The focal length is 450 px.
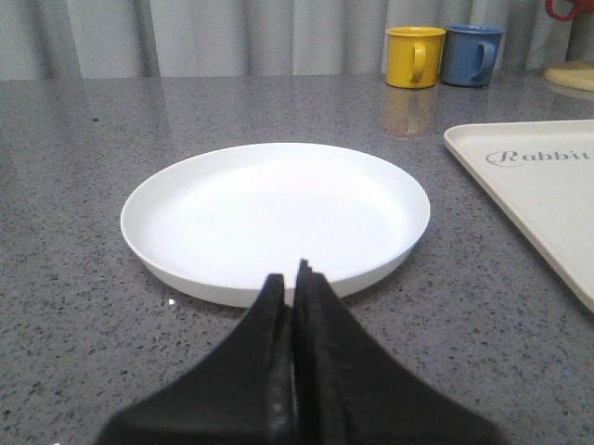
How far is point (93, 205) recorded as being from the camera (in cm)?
32.4

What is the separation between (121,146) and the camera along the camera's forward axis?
430 mm

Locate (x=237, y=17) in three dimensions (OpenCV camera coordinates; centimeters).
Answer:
(-8.6, -26.3, 65.2)

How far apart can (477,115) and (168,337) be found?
1.365ft

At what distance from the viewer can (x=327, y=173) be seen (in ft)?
1.151

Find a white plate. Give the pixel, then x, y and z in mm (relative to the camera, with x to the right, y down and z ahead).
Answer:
[276, 218], at (-14, 11, 299)

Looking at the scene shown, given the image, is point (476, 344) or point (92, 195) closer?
point (476, 344)

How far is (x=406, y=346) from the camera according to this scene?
0.197m

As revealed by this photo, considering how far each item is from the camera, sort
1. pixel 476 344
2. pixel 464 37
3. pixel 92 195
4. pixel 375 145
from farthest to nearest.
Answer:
pixel 464 37, pixel 375 145, pixel 92 195, pixel 476 344

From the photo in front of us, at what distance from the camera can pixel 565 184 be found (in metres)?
0.329

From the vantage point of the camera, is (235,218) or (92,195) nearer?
(235,218)

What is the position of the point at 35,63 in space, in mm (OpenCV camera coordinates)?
(-383, -202, 671)

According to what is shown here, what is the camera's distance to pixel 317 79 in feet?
2.206

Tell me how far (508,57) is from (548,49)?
0.183 feet

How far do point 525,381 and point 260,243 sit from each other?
15.1 centimetres

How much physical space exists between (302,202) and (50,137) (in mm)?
288

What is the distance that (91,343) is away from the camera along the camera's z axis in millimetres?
202

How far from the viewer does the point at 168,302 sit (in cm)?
22.6
